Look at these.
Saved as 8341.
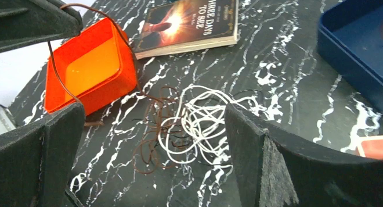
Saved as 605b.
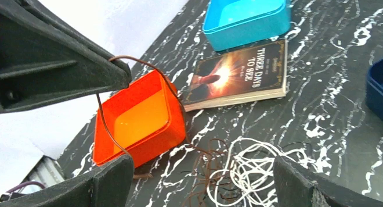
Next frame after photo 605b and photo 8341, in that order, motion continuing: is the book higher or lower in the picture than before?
higher
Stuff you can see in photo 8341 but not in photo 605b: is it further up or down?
down
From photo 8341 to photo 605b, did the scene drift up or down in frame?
down
